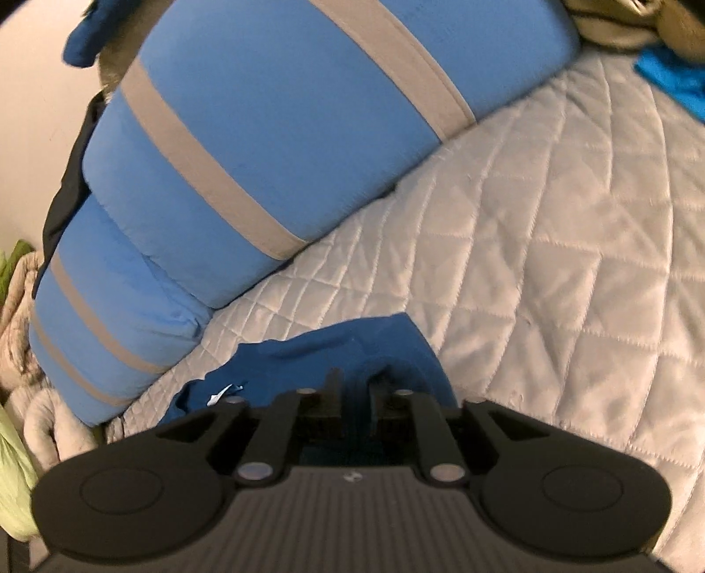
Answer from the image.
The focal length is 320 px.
Question: what's the real distance the point at x=432, y=150 to the point at x=395, y=128
(a) 0.041 m
(b) 0.184 m
(c) 0.087 m
Answer: (a)

Question: Say the depth of the point at x=271, y=244.
(a) 0.681 m
(b) 0.345 m
(c) 1.345 m
(d) 0.175 m
Answer: (b)

Question: I need to know if the point at x=83, y=288 is closer than 0.72 m to the camera.
(a) Yes
(b) No
Answer: (a)

Question: What distance separates the point at x=611, y=418 from the camera?
(a) 0.105 m
(b) 0.062 m
Answer: (a)

